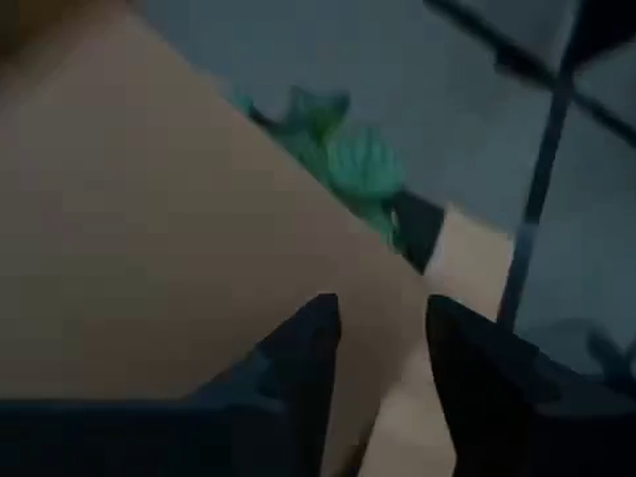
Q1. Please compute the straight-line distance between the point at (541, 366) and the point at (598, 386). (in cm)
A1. About 0.8 centimeters.

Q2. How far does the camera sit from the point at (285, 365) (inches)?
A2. The point at (285, 365) sits about 2.7 inches away.

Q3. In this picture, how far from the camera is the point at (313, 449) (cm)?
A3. Maybe 7.0 centimeters.

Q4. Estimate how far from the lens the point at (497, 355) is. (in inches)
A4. Roughly 2.8 inches.

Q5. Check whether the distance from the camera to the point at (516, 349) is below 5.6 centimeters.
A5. no

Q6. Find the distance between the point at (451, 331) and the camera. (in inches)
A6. It's 3.3 inches away.

